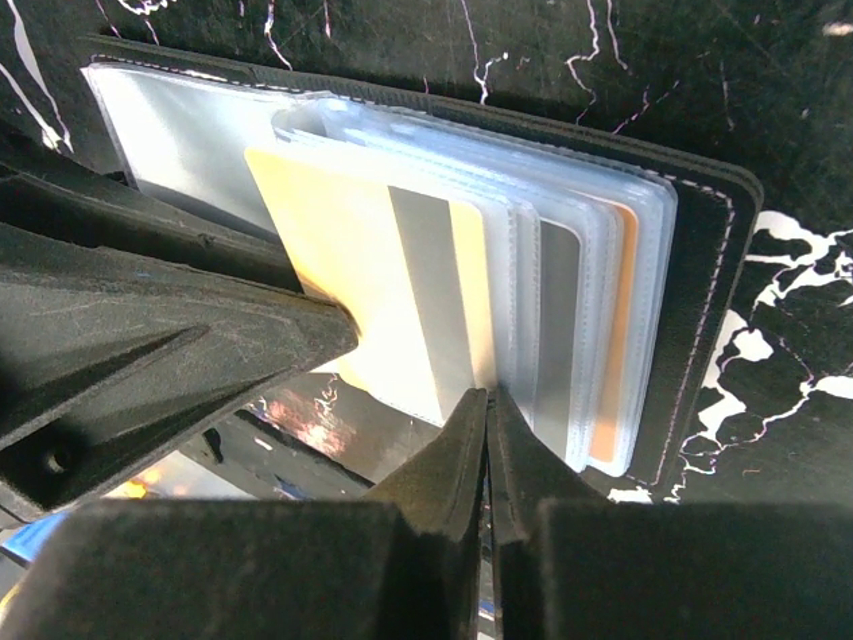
A list of the two items meant to run from right to left was accidentally written left to right. Which item heads that mistaken list, the grey-faced card seen at column 557, row 317 or the orange-tan card seen at column 340, row 249?
The orange-tan card.
Would the horizontal pixel coordinate of the centre be larger than that of the grey-faced card seen at column 557, row 317?
No.
